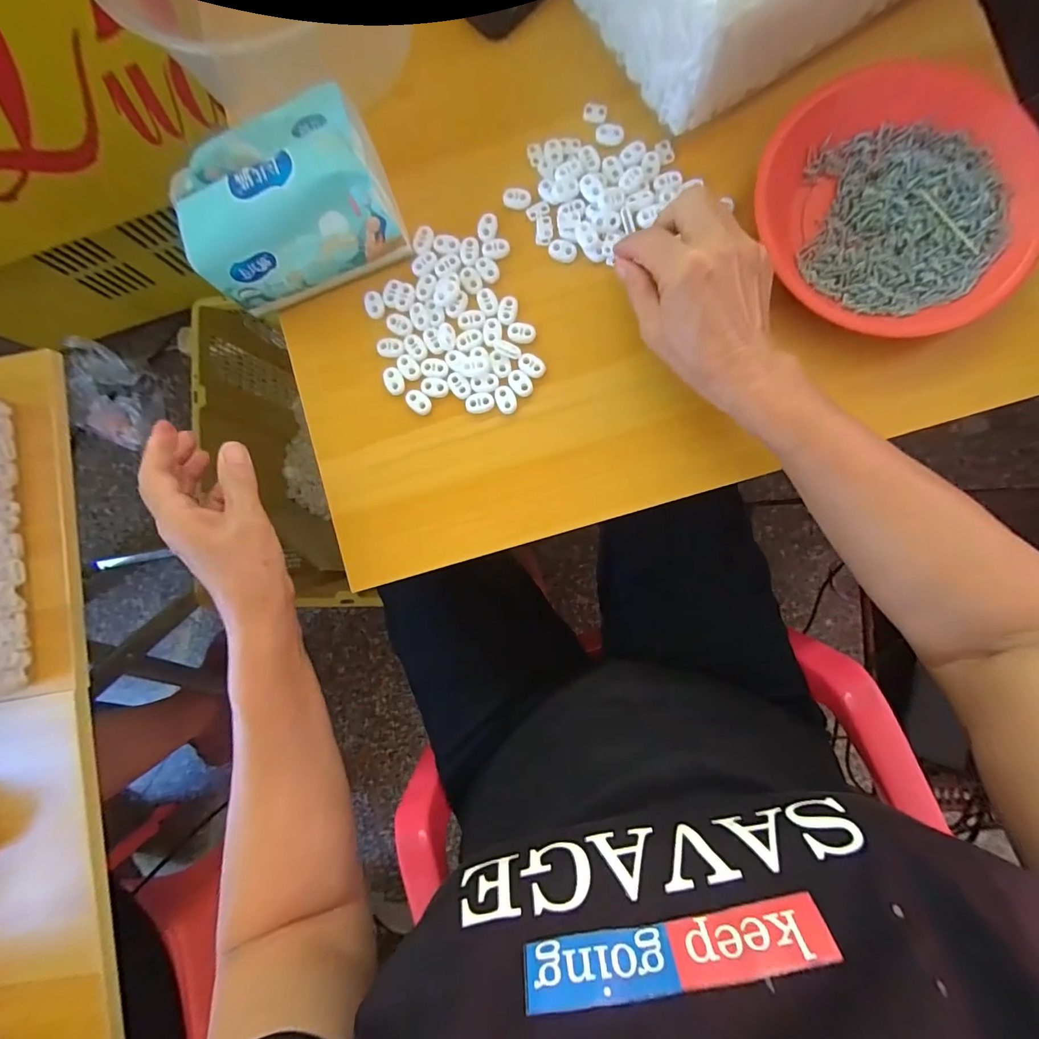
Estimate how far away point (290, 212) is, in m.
0.293
